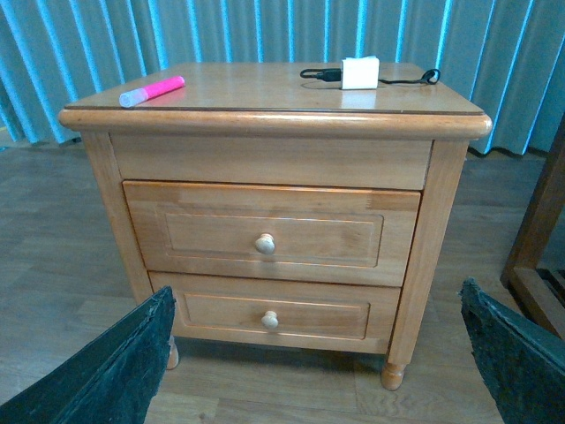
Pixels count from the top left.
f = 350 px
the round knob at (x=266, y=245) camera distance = 17.8 inches
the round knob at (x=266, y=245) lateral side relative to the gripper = Left
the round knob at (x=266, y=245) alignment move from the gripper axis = 1.2 inches left, then 7.5 inches down
